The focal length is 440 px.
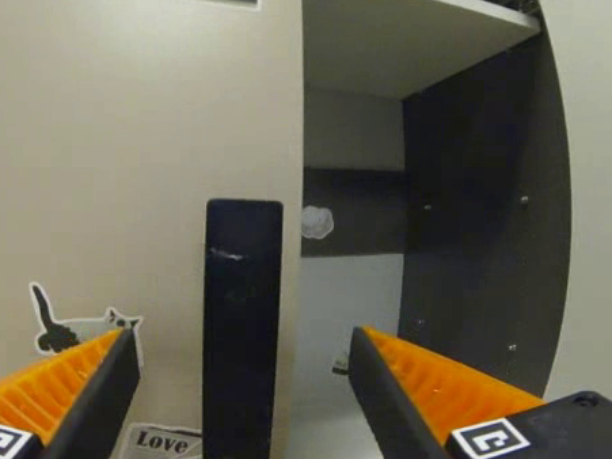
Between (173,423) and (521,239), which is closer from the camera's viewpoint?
(173,423)

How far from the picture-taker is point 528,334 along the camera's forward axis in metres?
0.358

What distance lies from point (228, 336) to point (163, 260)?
5.1 cm

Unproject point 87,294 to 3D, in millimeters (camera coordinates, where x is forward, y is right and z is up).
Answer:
(176, -95, -37)

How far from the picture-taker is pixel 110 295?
18.0 centimetres

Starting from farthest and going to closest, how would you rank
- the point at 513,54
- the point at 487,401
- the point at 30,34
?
1. the point at 513,54
2. the point at 30,34
3. the point at 487,401

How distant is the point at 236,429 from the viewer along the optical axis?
0.555 feet

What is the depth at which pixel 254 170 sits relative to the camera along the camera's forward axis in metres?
0.199

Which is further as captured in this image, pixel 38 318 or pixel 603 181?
pixel 603 181

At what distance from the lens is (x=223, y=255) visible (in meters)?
0.162

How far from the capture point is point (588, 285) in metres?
0.282

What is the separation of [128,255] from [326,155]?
1.334ft

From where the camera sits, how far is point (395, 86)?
514mm

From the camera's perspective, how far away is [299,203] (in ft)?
0.683

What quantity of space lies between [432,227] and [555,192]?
0.674ft

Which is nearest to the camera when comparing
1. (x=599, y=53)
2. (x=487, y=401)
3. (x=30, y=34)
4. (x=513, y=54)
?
(x=487, y=401)

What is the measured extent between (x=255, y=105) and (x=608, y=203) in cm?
26.2

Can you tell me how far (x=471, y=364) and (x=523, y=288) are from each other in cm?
12.5

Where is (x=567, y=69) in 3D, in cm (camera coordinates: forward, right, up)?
(28.3, 21.8, 12.8)

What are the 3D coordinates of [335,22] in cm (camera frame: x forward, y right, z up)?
(33.0, 3.0, 19.7)

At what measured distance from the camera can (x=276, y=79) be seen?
0.200 m

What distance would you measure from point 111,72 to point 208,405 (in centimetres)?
17.4

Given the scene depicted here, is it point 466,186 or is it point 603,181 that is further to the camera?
point 466,186
